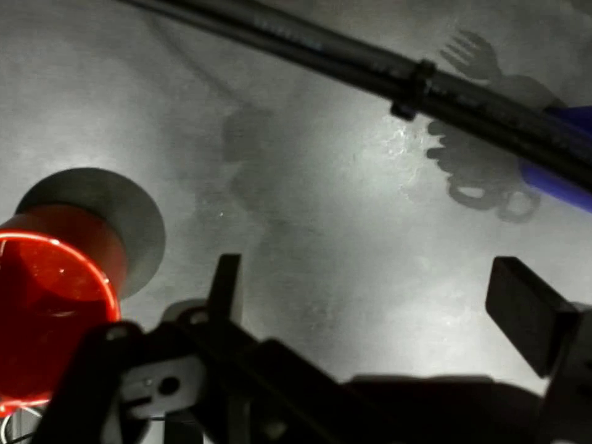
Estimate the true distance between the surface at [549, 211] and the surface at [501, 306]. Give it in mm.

249 mm

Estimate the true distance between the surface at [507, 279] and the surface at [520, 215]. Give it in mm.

234 mm

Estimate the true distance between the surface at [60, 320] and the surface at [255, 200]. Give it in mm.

145 mm

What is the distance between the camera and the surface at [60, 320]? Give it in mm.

282 mm

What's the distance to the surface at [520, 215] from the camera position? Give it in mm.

357 mm

